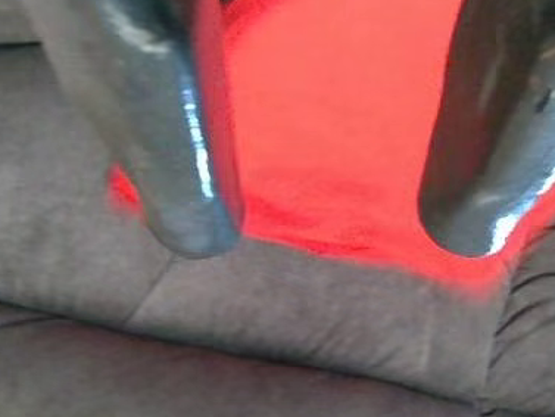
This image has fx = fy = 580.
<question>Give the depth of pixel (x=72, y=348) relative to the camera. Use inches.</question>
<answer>19.3 in</answer>
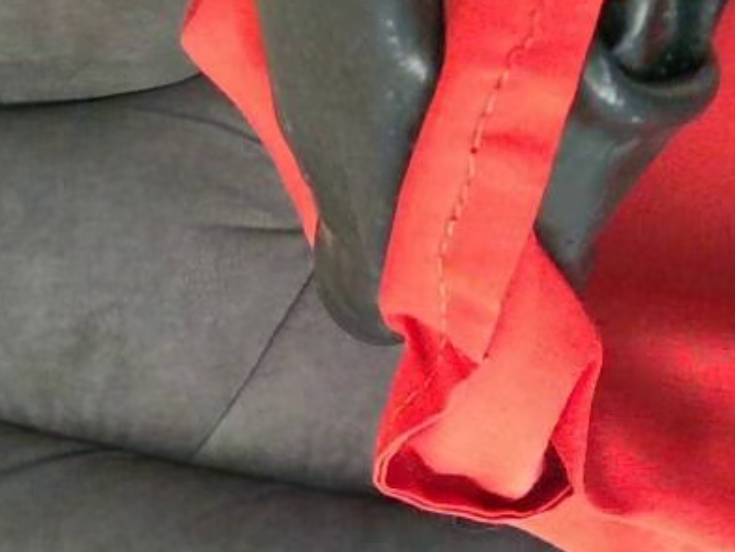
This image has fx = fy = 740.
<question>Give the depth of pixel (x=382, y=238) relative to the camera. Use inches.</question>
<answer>2.6 in</answer>
